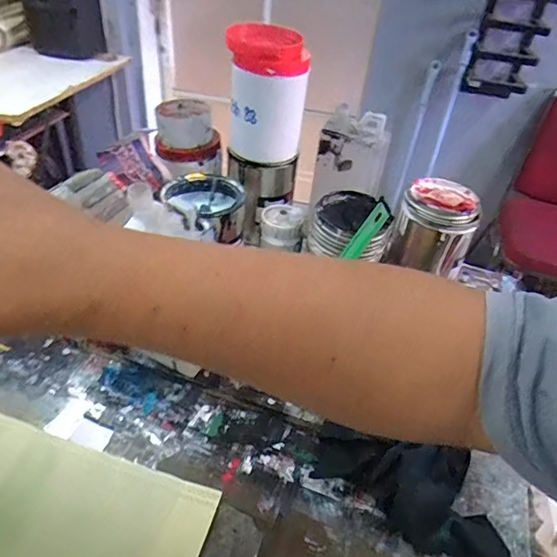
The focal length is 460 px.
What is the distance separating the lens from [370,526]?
17.88 inches

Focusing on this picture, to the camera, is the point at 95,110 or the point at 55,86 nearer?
the point at 55,86

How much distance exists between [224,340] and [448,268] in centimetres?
55.3

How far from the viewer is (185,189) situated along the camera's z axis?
62.4 centimetres

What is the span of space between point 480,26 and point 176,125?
4.367ft

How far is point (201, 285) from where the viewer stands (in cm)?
18.9

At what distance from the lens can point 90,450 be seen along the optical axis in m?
0.486

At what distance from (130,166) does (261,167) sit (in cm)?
18.3

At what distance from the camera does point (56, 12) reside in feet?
5.651

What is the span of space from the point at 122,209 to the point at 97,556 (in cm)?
33.9

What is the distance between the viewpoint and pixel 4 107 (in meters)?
1.345

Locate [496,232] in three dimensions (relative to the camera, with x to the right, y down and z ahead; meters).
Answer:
(0.790, -0.165, 1.668)

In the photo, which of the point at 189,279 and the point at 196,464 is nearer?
the point at 189,279

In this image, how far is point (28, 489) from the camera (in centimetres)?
44.5

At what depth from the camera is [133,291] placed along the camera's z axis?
0.585 ft

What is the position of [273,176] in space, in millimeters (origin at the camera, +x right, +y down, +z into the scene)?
(-7, -152, 686)

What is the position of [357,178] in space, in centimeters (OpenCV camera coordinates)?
(11.8, -14.8, 68.4)

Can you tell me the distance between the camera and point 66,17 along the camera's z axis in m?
1.742

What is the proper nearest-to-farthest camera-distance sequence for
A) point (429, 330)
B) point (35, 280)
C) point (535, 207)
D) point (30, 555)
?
point (35, 280), point (429, 330), point (30, 555), point (535, 207)

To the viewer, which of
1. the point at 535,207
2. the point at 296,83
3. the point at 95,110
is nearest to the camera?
the point at 296,83

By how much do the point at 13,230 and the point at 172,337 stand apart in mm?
72

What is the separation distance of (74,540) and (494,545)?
39.7 cm

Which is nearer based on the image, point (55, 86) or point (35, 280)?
point (35, 280)
